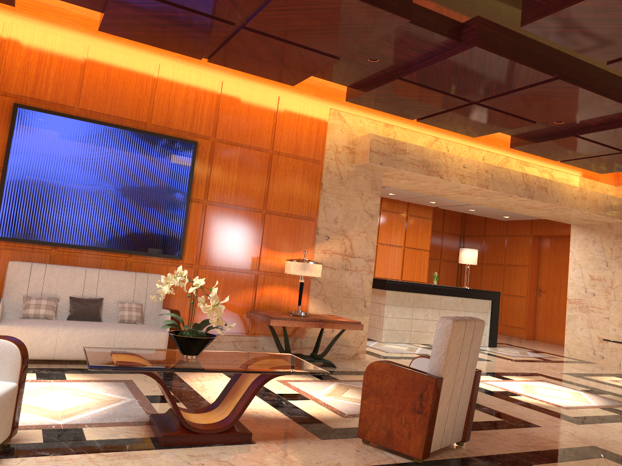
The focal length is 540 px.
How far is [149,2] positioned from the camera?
458 centimetres

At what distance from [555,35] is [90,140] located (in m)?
4.79

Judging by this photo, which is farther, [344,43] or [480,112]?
[480,112]

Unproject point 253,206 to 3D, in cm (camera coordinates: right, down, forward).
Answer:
(-74, -6, 698)

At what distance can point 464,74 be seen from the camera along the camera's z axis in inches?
213

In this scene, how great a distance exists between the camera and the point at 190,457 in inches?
125

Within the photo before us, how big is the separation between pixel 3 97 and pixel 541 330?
42.1ft

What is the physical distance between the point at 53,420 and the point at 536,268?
12.8 metres

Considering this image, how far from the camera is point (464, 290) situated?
35.1 ft

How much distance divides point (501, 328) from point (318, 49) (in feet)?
37.6

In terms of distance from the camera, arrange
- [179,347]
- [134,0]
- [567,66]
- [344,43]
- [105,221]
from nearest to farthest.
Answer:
1. [179,347]
2. [134,0]
3. [344,43]
4. [567,66]
5. [105,221]

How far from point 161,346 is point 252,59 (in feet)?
10.3

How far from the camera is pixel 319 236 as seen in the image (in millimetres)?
7468

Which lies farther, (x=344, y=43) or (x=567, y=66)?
(x=567, y=66)

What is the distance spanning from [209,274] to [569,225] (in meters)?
9.81

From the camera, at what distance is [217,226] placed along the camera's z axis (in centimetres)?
673

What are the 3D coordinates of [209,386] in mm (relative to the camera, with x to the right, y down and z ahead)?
(-949, 1631, 5020)

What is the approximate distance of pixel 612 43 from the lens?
441 cm

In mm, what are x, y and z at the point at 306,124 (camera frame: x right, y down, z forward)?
(-63, -1195, 7400)

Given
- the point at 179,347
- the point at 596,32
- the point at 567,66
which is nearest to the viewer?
the point at 179,347

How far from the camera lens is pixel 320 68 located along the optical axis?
5.65 m

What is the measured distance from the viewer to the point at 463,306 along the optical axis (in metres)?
10.8

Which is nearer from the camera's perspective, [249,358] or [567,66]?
[249,358]
